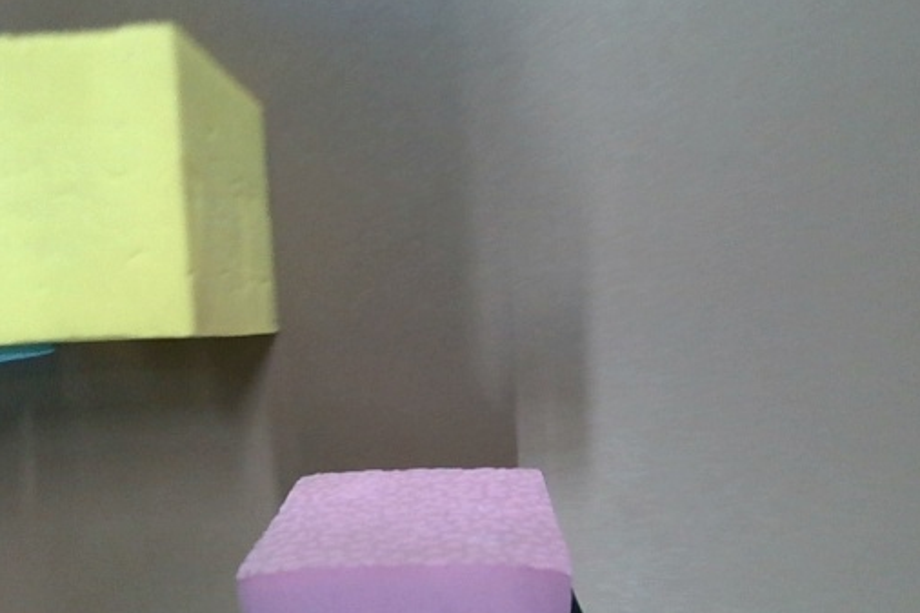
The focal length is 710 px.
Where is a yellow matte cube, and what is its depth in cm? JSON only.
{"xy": [84, 175], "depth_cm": 14.0}
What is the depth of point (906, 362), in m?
0.197
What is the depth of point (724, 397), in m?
0.199
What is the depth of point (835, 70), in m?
0.194
